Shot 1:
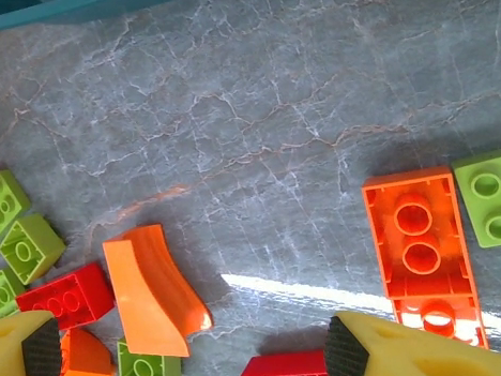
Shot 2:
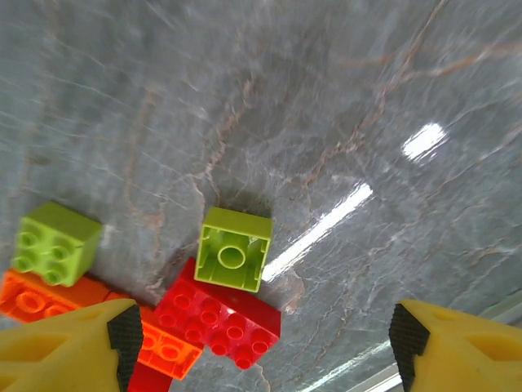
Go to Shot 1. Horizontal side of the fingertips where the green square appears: right
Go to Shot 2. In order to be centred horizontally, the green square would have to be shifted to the right.
